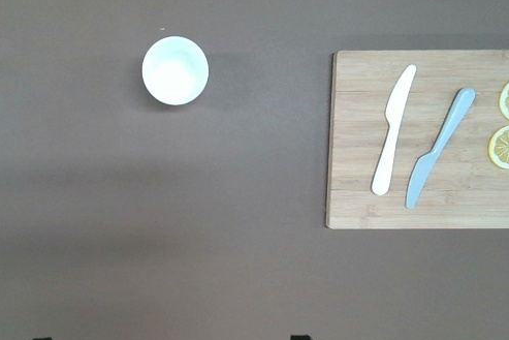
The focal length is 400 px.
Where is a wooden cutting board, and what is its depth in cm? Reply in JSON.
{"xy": [468, 191], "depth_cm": 54.2}
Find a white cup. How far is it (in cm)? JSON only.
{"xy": [173, 69], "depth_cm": 51.1}
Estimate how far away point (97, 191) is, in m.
0.564
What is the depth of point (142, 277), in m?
0.583
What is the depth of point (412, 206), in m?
0.546
